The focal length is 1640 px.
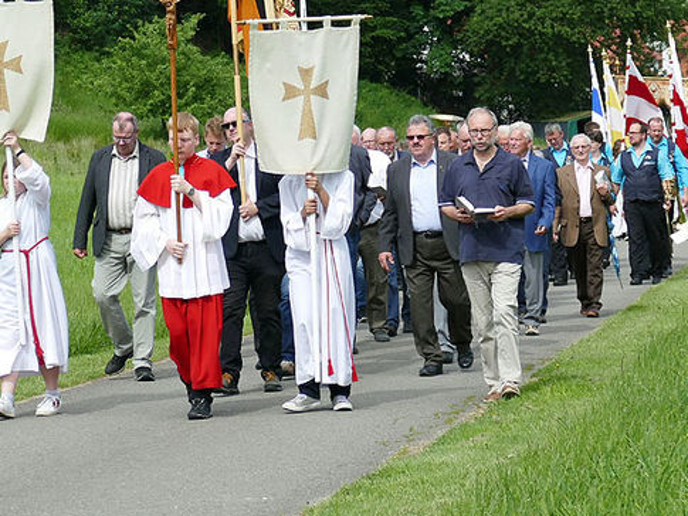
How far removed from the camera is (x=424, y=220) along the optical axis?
14.4m

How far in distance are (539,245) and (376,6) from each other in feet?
137

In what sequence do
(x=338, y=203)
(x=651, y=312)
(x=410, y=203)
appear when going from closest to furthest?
1. (x=338, y=203)
2. (x=410, y=203)
3. (x=651, y=312)

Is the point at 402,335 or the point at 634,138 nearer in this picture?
the point at 402,335

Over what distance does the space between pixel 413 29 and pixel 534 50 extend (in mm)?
4947

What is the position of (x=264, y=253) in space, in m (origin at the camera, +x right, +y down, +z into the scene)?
(-0.67, -0.04, 13.91)

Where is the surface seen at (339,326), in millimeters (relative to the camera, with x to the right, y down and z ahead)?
(-32, 500, 12020)

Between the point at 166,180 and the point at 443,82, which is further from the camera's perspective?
the point at 443,82

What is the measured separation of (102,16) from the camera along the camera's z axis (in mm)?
51479

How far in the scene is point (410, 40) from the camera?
59379 millimetres

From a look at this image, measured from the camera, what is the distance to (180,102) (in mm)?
35749

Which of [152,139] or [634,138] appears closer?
[634,138]

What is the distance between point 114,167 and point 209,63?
83.1 ft

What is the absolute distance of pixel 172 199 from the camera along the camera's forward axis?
1239cm

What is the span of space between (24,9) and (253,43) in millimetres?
1861

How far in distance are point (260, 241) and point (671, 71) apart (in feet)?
61.8

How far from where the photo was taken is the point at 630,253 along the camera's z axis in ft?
72.3

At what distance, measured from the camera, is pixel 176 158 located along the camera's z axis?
40.0 feet

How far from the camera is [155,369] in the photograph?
15102mm

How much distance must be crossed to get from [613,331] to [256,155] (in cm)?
428

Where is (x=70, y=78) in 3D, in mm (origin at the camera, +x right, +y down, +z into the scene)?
(-8333, -5456, 49492)

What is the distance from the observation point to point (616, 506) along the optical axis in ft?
21.9

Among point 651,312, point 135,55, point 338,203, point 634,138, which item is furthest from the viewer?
point 135,55
